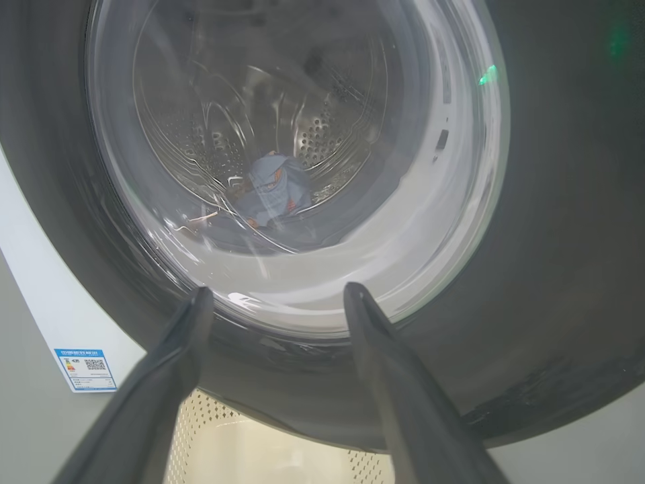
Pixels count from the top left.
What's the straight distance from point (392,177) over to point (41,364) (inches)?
About 25.5in.
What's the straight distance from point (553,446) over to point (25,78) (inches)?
About 32.1in.
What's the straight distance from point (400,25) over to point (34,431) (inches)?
About 27.8in.
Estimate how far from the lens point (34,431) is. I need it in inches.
Somewhere near 17.2in.
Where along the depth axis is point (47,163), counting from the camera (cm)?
23.4cm, roughly.
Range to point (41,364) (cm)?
It's roughly 51.6cm from the lens.
